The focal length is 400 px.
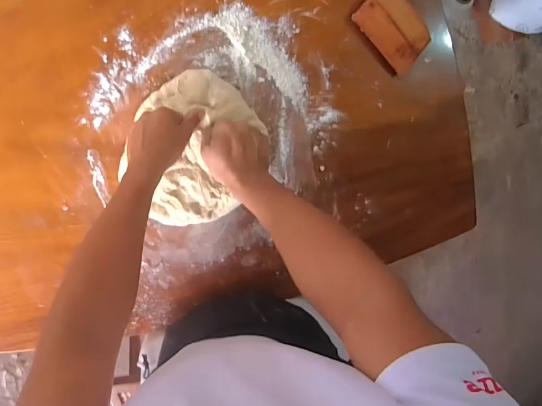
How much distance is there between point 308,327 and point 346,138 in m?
0.317

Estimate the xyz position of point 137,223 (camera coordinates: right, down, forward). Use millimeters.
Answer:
(-148, 25, 432)

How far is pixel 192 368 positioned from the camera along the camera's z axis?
1.086 ft

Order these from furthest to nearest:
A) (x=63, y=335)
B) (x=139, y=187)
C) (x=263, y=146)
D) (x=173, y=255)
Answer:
1. (x=173, y=255)
2. (x=263, y=146)
3. (x=139, y=187)
4. (x=63, y=335)

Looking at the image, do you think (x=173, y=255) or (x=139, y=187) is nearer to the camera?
(x=139, y=187)

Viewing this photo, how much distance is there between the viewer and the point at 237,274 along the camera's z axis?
67.0cm

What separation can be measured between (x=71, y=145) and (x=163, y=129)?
187 mm

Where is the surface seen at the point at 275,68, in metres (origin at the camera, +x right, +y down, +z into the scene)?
(0.011, -0.208, 0.602)

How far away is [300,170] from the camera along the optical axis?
651 mm

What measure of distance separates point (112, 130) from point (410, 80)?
0.517 metres

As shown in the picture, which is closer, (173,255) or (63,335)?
(63,335)

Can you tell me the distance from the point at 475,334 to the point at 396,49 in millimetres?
1782

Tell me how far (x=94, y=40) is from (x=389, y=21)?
487 millimetres

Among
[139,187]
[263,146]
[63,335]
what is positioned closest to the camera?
[63,335]

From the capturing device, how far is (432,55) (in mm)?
654

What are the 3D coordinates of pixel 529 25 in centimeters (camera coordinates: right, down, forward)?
(126.6, -75.2, 145.5)

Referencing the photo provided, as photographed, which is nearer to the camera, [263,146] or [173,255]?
[263,146]

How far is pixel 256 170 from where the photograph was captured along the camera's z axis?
553 millimetres

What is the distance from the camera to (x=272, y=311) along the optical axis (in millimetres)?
570

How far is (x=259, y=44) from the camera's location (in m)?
0.589

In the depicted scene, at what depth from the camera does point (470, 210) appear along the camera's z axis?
0.750 metres

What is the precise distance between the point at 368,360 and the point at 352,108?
45.3 centimetres

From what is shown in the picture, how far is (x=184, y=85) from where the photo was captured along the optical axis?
0.555 metres
